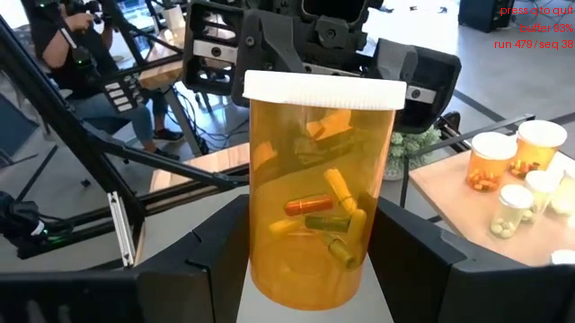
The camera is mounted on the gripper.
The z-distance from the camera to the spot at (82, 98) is 2062 mm.
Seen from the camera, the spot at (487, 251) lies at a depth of 67 mm.
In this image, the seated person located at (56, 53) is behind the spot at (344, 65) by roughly 1445 mm.
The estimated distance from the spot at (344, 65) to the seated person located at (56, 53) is 2034 mm.
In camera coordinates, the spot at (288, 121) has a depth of 74 mm.
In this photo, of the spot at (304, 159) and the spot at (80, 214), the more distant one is the spot at (80, 214).
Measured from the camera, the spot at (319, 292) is 88 mm away.
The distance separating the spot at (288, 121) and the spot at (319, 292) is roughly 52 mm.
